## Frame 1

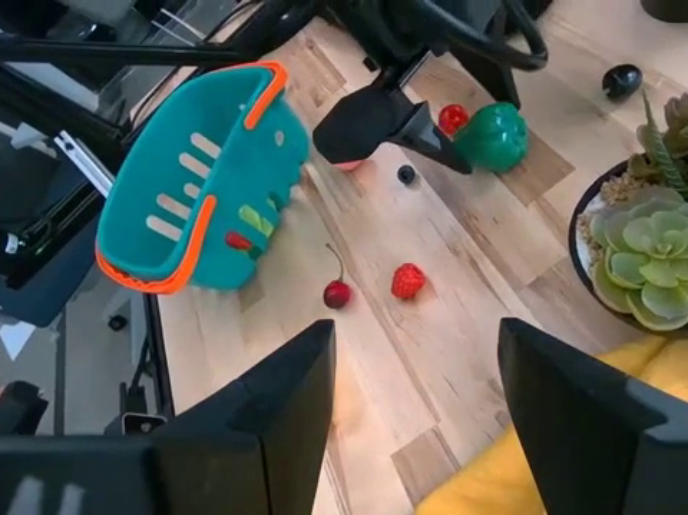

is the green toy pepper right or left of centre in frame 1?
right
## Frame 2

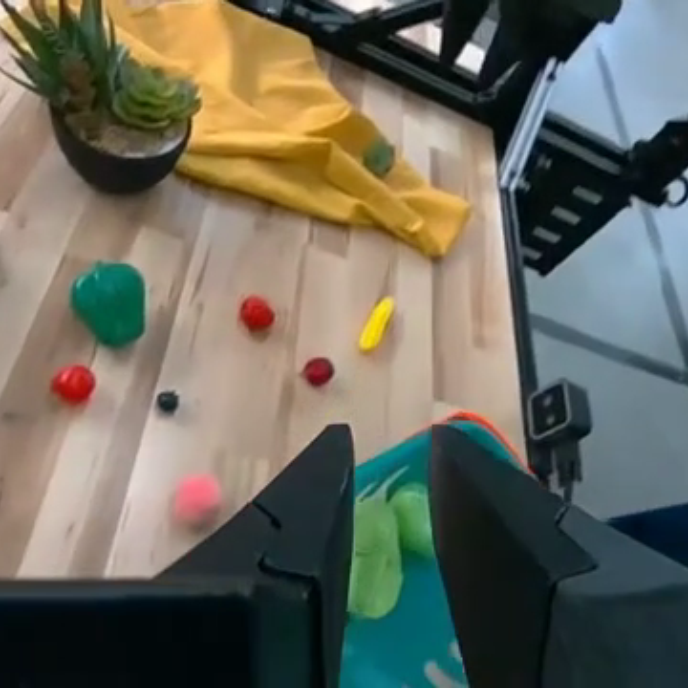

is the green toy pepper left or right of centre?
left
